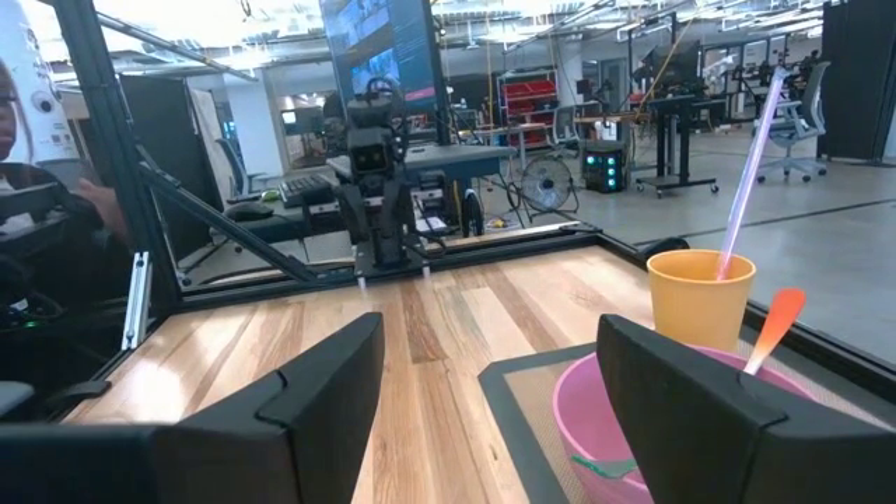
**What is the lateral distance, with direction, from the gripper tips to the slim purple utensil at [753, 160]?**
right 25.0 centimeters

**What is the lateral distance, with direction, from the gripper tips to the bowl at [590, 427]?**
right 8.7 centimeters

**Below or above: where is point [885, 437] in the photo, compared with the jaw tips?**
below

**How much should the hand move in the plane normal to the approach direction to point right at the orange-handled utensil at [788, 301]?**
right 22.6 centimeters; down 8.6 centimeters

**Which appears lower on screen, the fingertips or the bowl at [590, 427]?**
the bowl at [590, 427]

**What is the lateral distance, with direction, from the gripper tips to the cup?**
right 18.8 centimeters

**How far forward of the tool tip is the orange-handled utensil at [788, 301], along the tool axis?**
18.9 centimeters

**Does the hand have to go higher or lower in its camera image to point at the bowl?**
down

